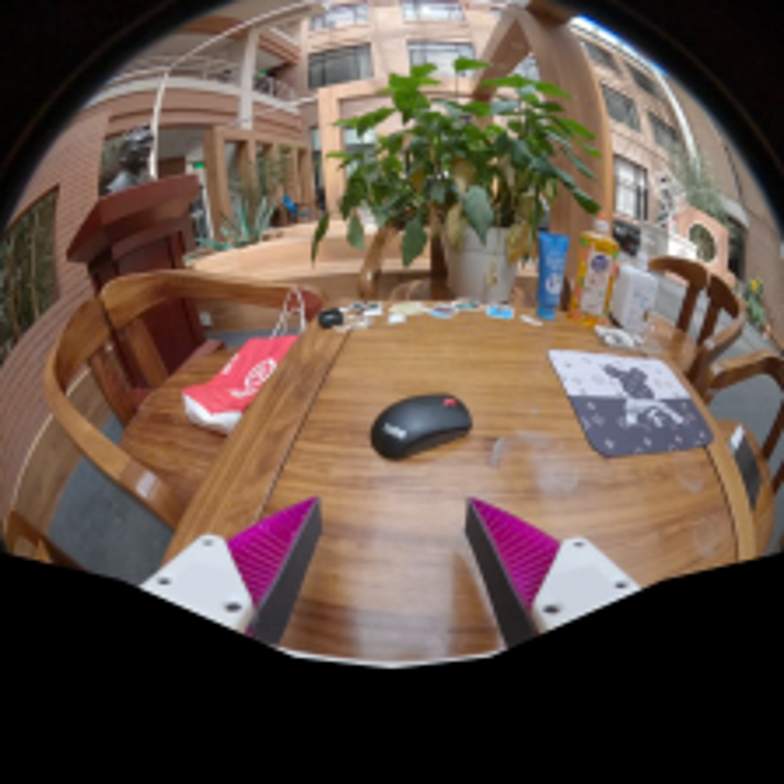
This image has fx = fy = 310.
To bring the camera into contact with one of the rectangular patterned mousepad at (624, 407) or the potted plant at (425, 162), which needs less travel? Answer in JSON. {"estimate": "the rectangular patterned mousepad"}
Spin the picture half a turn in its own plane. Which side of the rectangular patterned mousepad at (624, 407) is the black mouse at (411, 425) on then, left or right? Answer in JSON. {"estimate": "right"}
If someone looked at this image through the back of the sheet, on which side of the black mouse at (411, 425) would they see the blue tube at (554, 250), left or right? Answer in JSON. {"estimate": "left"}
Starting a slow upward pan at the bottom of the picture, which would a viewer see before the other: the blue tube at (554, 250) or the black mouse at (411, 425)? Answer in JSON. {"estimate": "the black mouse"}
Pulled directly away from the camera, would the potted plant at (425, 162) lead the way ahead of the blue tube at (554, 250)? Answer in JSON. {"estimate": "yes"}
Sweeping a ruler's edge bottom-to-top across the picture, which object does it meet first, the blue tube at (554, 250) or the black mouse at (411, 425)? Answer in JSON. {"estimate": "the black mouse"}
